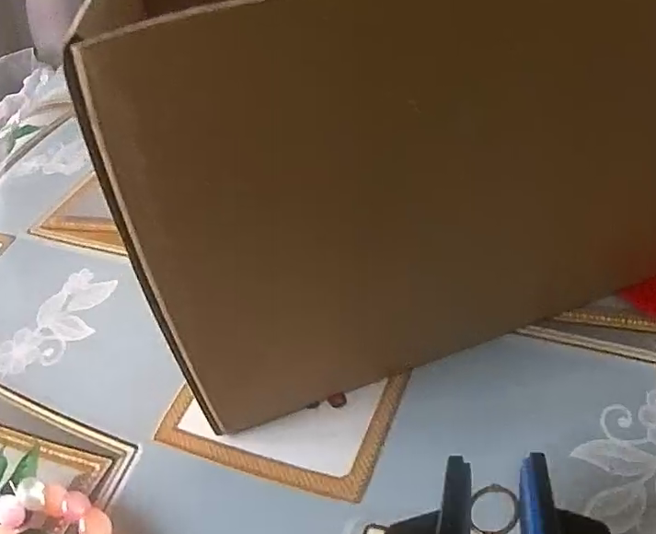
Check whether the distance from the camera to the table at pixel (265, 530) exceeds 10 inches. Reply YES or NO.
NO
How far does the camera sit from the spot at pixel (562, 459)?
5.3 inches
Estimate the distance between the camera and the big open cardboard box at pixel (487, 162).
4.7 inches
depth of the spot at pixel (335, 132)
4.1 inches
